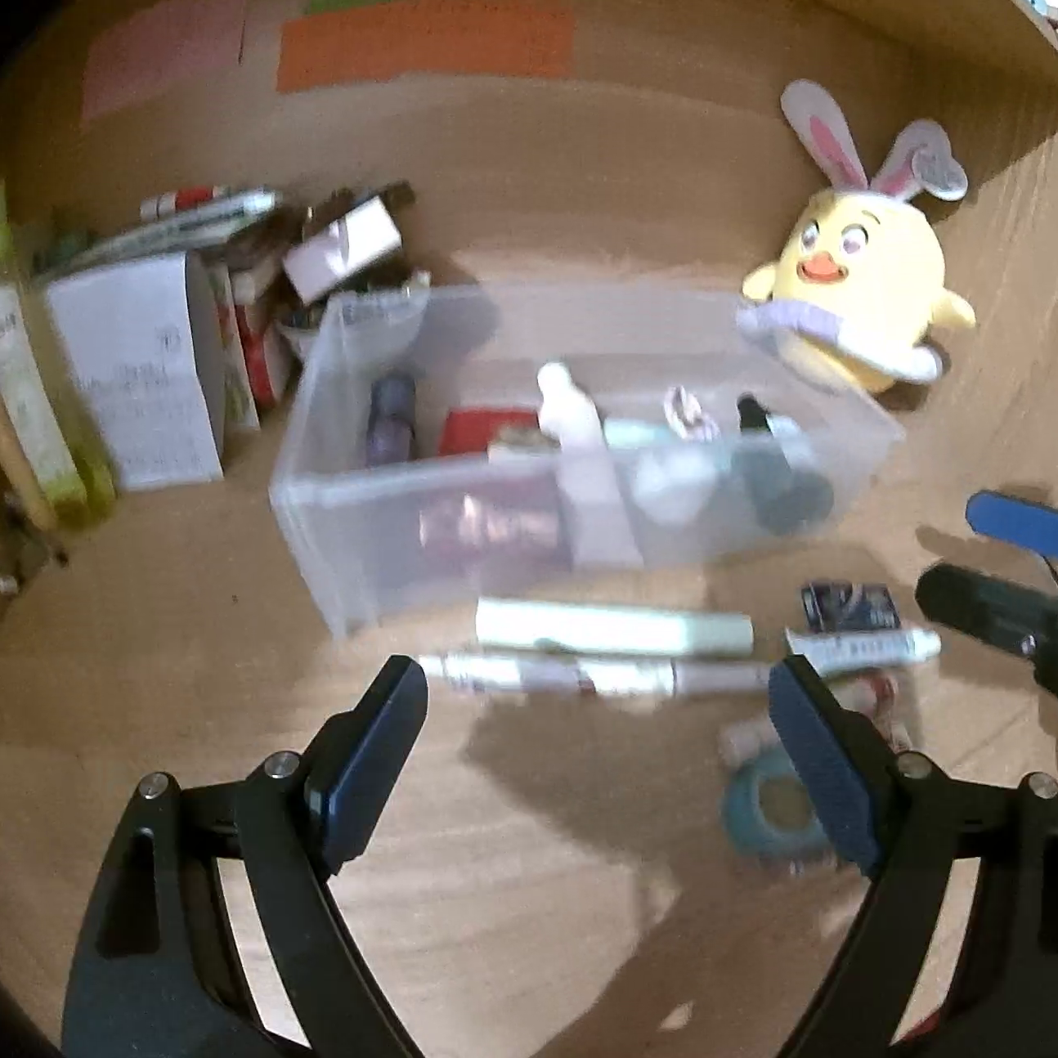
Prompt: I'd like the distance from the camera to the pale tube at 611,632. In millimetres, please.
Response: 185

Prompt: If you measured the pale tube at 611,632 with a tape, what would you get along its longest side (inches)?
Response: 4.2

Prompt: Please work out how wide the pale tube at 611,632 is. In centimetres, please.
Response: 1.9

